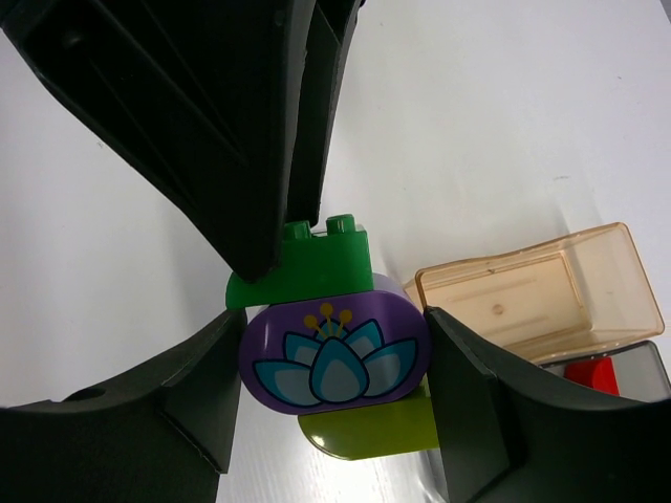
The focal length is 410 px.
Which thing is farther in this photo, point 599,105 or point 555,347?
point 599,105

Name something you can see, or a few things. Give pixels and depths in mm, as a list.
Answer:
- purple lotus-printed brick (333, 351): 129 mm
- tan container (523, 298): 336 mm

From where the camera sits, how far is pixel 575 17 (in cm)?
39.9

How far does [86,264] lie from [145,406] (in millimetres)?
285

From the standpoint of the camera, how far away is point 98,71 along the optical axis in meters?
0.094

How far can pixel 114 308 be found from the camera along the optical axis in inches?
11.82

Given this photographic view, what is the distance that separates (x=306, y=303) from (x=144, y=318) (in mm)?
223

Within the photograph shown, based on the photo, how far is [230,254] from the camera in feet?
0.388

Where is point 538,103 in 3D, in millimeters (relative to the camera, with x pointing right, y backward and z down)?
(179, -375, -141)

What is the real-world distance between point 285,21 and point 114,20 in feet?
0.114

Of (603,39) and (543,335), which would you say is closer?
(543,335)

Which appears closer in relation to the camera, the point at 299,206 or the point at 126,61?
the point at 126,61

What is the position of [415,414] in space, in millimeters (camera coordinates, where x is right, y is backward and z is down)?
(24, -134, 51)

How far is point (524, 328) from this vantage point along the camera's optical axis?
13.03 inches

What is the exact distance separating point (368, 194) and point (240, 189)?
240 mm

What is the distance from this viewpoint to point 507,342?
0.327 meters

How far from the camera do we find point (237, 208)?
0.110 m

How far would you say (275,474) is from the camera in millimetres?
289
